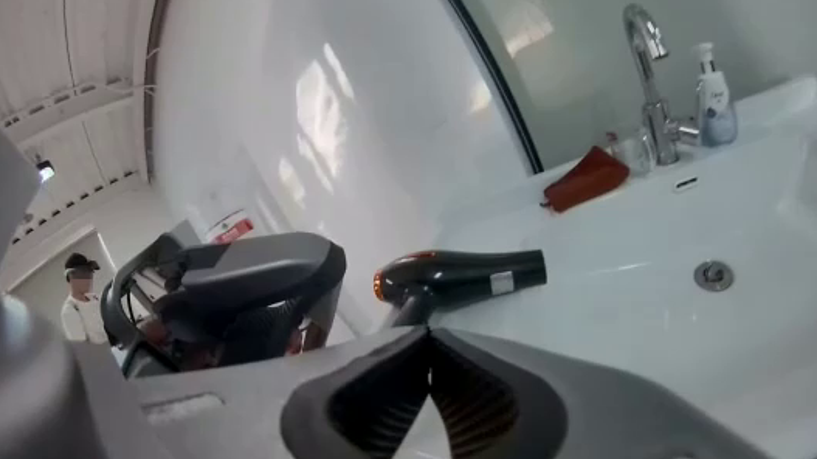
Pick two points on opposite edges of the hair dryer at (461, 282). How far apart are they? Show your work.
True size ≈ 7.9 cm
Endpoints: (451, 252), (469, 305)
Size in the image = √((469 − 451)² + (305 − 252)²) = 56 px
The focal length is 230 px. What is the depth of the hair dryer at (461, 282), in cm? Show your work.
Depth = focal length × true size ÷ size in the image = 230 × 7.9 ÷ 56 = 32.4 cm
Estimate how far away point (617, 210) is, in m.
0.352
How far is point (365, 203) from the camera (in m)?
0.759
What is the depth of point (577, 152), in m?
0.576
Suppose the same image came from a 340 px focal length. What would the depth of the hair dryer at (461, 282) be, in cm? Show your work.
Depth = focal length × true size ÷ size in the image = 340 × 7.9 ÷ 56 = 48.0 cm
